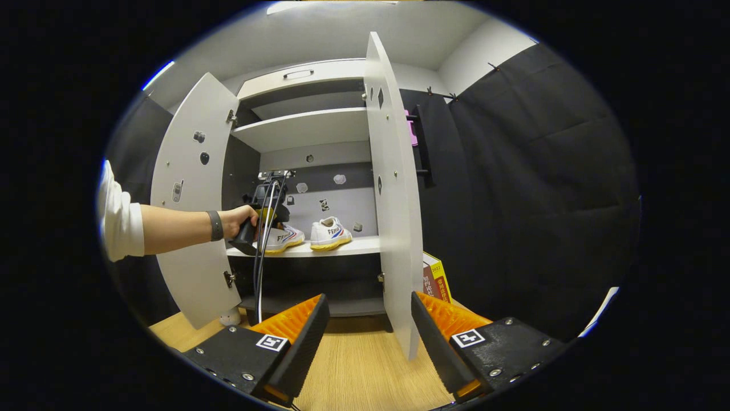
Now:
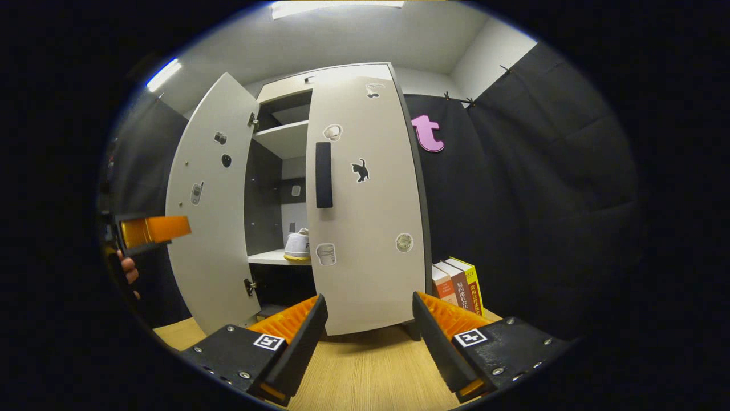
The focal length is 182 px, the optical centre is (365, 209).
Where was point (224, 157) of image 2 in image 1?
[203, 155]
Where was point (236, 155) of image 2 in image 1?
[214, 152]
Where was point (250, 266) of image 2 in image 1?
[228, 259]
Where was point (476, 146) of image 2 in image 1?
[455, 142]
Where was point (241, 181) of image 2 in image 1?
[219, 178]
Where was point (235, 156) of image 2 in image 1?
[213, 153]
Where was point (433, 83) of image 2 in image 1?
[418, 77]
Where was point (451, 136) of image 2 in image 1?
[430, 130]
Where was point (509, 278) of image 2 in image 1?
[484, 272]
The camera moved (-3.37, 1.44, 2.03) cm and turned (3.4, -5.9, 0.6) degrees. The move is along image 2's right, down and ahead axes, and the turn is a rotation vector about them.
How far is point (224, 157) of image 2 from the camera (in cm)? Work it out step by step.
Match in image 1: (203, 155)
Lens distortion: too large to triangulate
Depth ≈ 36.7 cm
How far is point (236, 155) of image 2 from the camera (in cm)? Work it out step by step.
Match in image 1: (214, 152)
Lens distortion: too large to triangulate
Depth ≈ 42.0 cm
